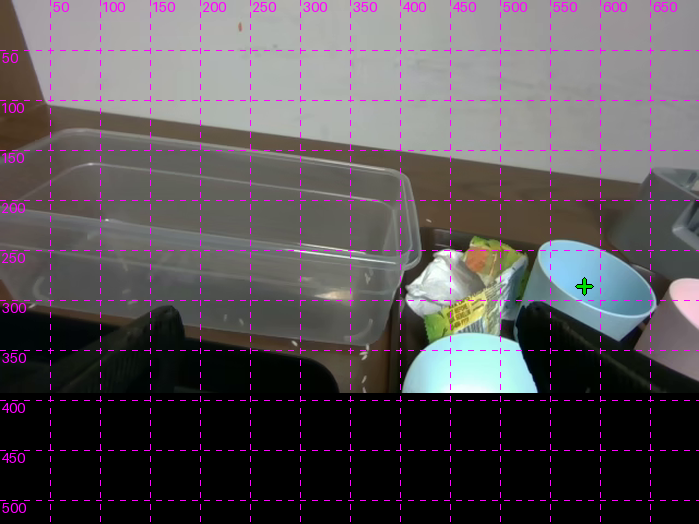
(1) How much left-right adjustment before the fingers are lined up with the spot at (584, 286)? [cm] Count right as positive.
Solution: +18.6
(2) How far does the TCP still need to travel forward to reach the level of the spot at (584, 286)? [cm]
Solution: 15.0
